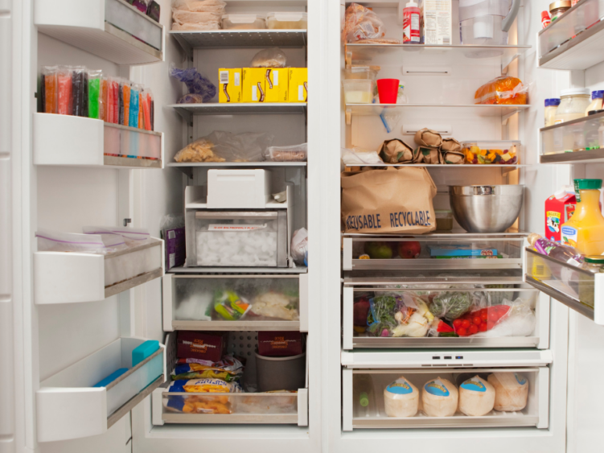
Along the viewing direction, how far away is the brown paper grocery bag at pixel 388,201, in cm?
Roughly 180.6 centimetres from the viewpoint.
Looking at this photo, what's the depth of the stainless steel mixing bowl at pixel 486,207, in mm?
Close to 1846 millimetres.
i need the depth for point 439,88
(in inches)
I'd estimate 82.9 inches.
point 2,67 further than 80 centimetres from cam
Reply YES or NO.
YES.
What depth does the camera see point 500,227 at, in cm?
187.3 centimetres.
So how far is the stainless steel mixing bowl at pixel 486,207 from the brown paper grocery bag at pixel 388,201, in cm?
I get 33.1 centimetres.
